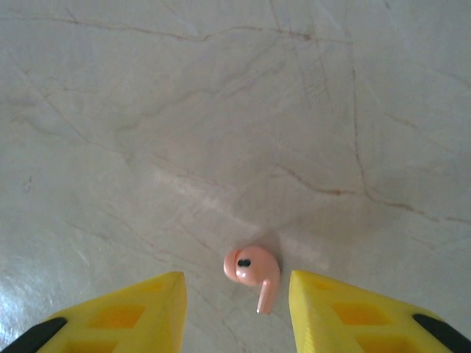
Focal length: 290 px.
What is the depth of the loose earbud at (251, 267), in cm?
12.1
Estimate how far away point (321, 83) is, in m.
0.097
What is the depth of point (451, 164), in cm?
9.0
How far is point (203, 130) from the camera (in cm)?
11.5
